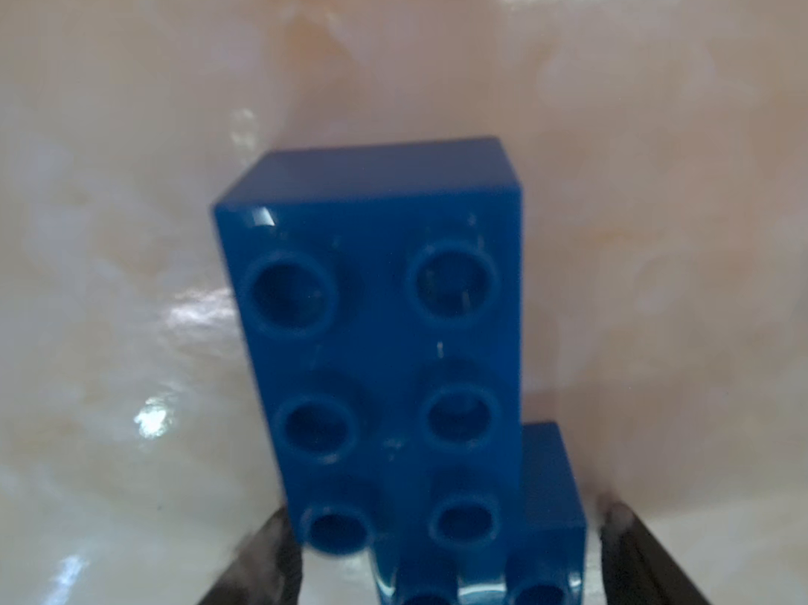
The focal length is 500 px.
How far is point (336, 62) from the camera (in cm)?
6.4
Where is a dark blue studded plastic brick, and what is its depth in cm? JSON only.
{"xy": [378, 303], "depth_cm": 5.5}
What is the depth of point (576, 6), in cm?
6.3
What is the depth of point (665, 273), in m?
0.079
